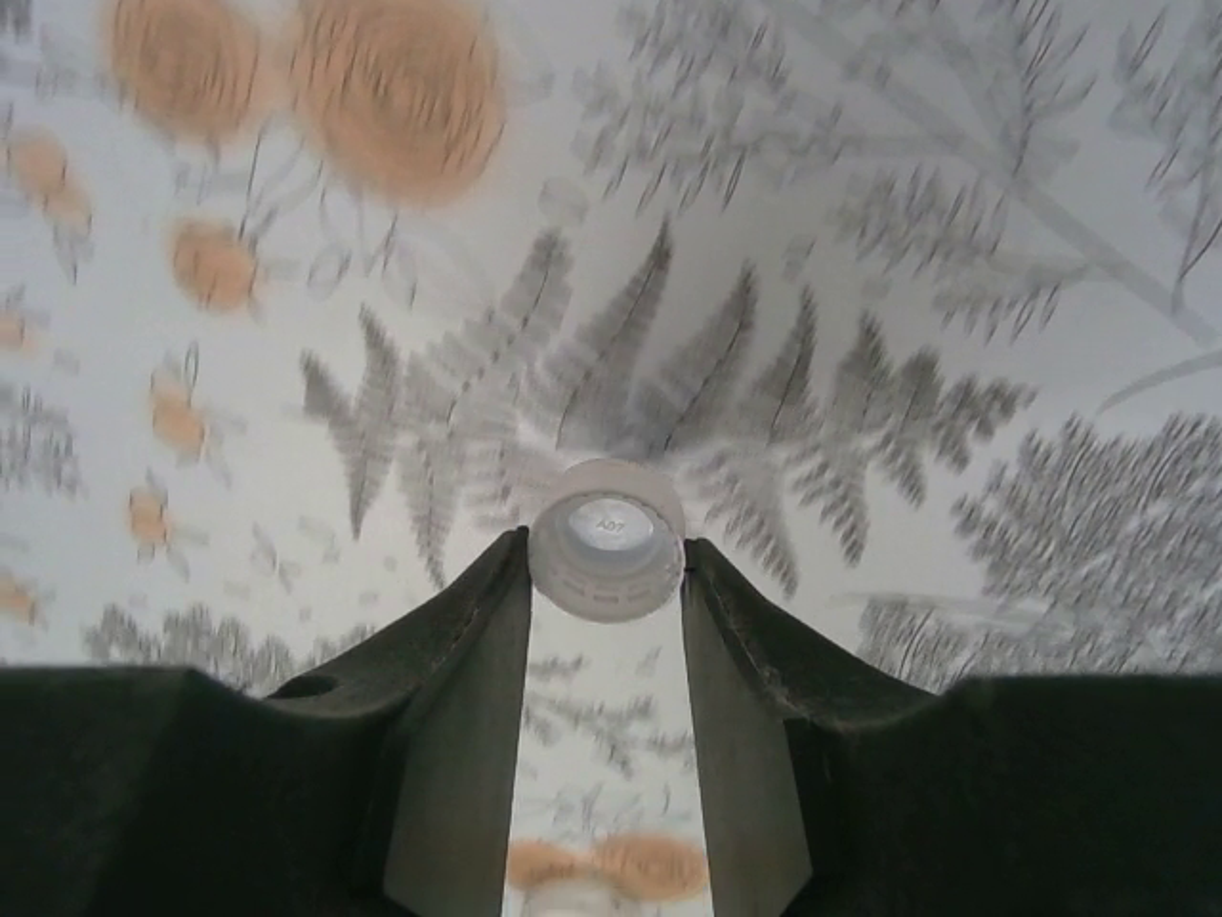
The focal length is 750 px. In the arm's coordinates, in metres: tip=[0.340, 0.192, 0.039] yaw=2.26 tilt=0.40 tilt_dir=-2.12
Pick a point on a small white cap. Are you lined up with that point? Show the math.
Small white cap: at (606, 541)
Going straight down, the gripper lands at: (605, 552)
Offset right in the image ≈ 0.002 m
Offset up in the image ≈ 0.012 m
Image right, in the arm's axes = (cos(yaw), sin(yaw)) = (cos(2.26), sin(2.26)) = (-0.636, 0.772)
Image up, in the arm's axes = (-sin(yaw), cos(yaw)) = (-0.772, -0.636)
Move = offset right · image right + offset up · image up = 0.002 · (-0.636, 0.772) + 0.012 · (-0.772, -0.636) = (-0.011, -0.006) m
Goal = tip + move = (0.340, 0.192) + (-0.011, -0.006) = (0.329, 0.186) m
Distance to move = √((-0.011)² + (-0.006)²) = 0.013 m
Lined up (within 0.02 m)? 0.013 < 0.02, so yes
